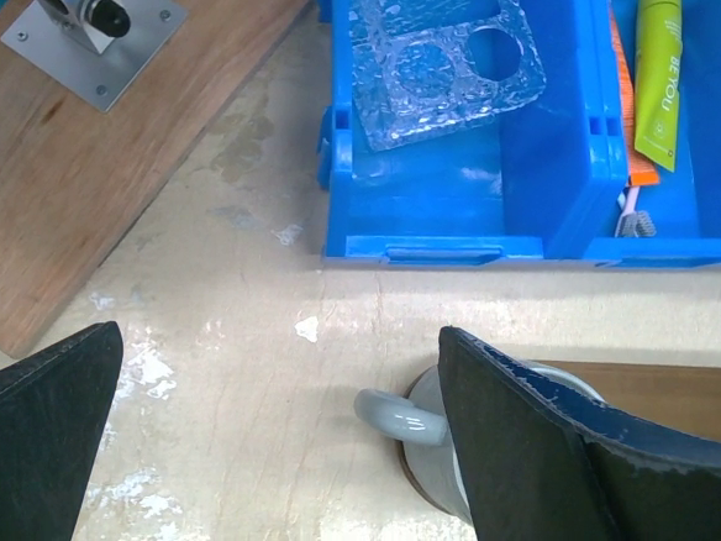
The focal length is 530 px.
Operator: How far is it from the fingertips to the rectangular wooden board at (11, 182)?
Robot: 31.0cm
Operator: how far do I still have to push forward to be even with the lime-green tube at (658, 27)
Robot: 30.7cm
Operator: Is the lime-green tube at (658, 27) right of the gripper or left of it?
Robot: Right
